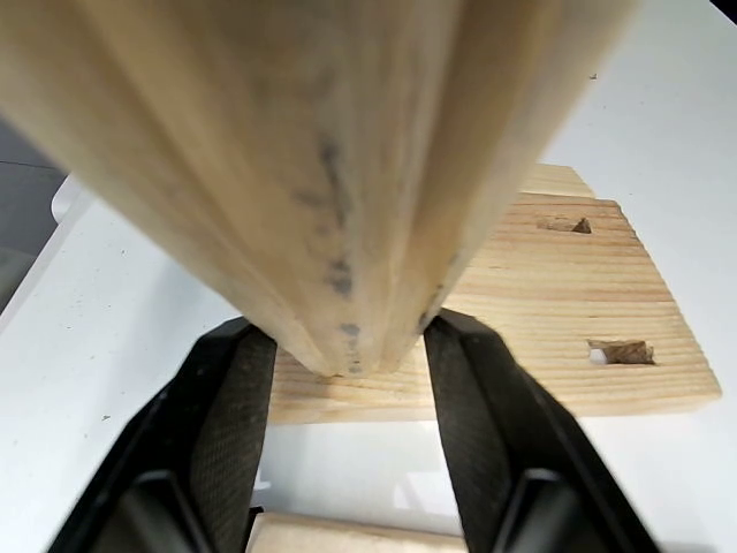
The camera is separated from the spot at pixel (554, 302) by 156 millimetres.
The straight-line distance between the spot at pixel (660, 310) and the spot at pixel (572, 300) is 41 millimetres.
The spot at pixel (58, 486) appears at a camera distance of 132 millimetres.
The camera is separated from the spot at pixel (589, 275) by 166 millimetres.
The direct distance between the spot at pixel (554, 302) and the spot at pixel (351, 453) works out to 110 millimetres.
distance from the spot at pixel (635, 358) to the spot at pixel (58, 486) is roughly 236 millimetres
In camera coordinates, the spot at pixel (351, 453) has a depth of 142 millimetres.
